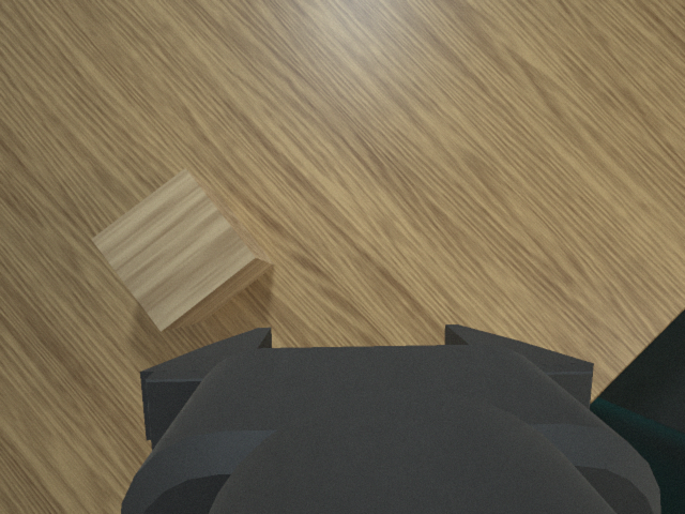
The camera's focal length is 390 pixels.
In this picture, how far from the camera is the block at (x=182, y=253)? No need to be exact.
=> 0.20 meters.
Is the spot at pixel (x=319, y=26) less than 0.4 meters away from where the picture was taken? (yes/no)
=> Yes.
If I'm looking through this camera, how far away is the spot at pixel (x=280, y=276)? No need to be exact.
=> 0.25 meters.
Need depth of the spot at pixel (x=337, y=176) from the camera. No need to be exact.
=> 0.26 meters.
Can you tell how far the spot at pixel (x=104, y=510) is from the camera? No need to be exact.
=> 0.24 meters.
